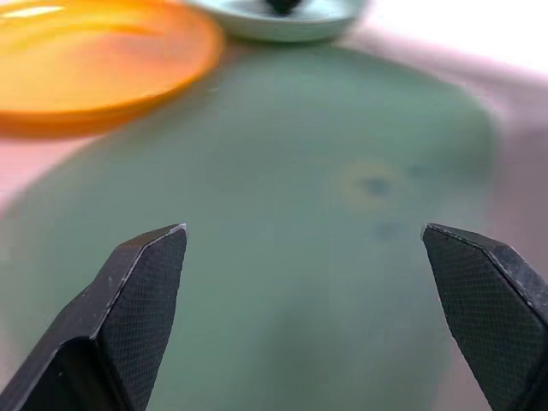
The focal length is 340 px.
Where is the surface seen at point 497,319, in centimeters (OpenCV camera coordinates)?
(4.6, 2.4, 6.9)

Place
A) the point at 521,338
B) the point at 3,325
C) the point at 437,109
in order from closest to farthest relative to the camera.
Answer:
the point at 521,338, the point at 3,325, the point at 437,109

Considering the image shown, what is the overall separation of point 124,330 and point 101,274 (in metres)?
0.013

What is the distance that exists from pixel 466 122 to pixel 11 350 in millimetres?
283

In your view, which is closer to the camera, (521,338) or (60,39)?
(521,338)

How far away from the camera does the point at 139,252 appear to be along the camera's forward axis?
73 mm

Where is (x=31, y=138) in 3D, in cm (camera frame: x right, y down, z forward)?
(-14.7, -4.2, 20.2)

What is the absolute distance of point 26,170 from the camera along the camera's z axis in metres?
0.183

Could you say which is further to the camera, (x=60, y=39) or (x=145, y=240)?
(x=60, y=39)

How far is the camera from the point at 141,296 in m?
0.070

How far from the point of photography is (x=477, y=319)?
7.6 cm

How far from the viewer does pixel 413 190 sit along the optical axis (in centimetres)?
18.8

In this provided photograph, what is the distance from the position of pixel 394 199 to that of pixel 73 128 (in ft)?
0.648

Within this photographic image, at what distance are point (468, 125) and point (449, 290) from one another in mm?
191

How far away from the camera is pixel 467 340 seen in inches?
3.13

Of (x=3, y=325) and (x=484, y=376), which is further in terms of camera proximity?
(x=3, y=325)

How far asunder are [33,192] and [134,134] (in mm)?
64

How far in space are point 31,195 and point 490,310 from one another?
0.200 m

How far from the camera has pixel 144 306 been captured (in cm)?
7.1

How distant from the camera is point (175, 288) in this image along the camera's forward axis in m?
0.089

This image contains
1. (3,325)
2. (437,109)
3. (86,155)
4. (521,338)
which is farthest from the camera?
(437,109)

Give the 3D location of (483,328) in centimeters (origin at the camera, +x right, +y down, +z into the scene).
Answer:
(4.6, 2.7, 7.4)

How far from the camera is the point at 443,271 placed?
9.1 cm
